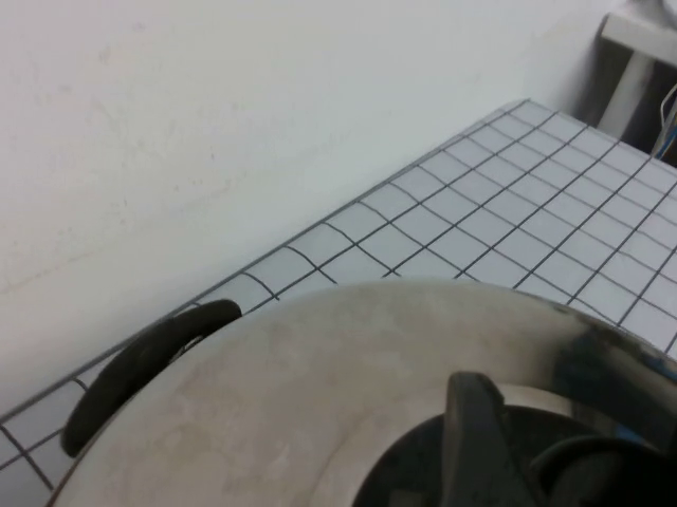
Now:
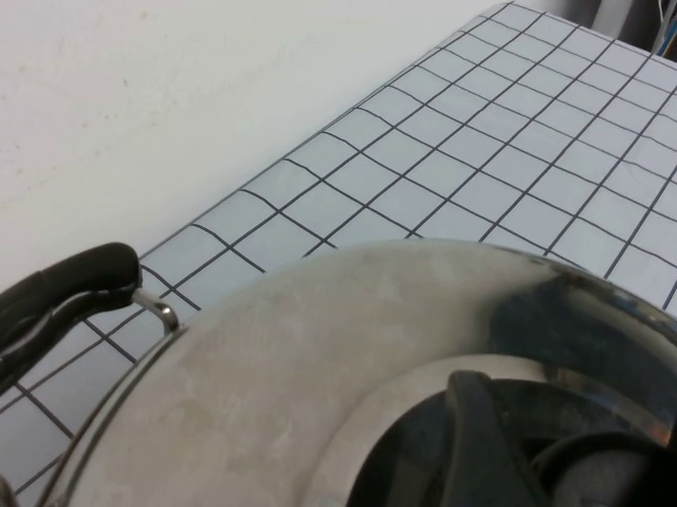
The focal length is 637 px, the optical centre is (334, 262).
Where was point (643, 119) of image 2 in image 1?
[639, 216]
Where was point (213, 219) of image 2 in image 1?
[260, 269]
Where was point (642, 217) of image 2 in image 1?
[632, 303]
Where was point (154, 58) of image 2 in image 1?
[237, 138]
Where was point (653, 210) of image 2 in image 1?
[641, 298]
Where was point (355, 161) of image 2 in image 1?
[385, 230]
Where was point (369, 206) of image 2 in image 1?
[395, 271]
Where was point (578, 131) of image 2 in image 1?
[580, 221]
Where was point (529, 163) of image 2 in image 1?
[535, 246]
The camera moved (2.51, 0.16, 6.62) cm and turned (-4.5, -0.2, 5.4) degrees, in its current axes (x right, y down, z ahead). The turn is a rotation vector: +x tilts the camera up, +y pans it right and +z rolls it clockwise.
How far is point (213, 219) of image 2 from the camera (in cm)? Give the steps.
In image 1: (260, 269)
Lens distortion: small
Corrected for the turn = (260, 269) rotated by (4.5, 0.2, -5.4) degrees = (261, 226)
Shift in x = 261 - 213 = 48 px
Pixels from centre = 261 - 334 = -73 px
Depth = (focal length * move right - pixels from centre * move ahead) / shift = (637 * 2.51 - (-73) * 6.62) / 48 = (1598.87 - (-483.26)) / 48 = 2082.13 / 48 = 43.4 cm
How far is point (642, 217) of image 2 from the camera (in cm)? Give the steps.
In image 1: (632, 303)
Lens distortion: small
Corrected for the turn = (632, 303) rotated by (4.5, 0.2, -5.4) degrees = (635, 225)
Shift in y = 225 - 217 = 8 px, too small to triangulate
Estimated depth: about 46.3 cm
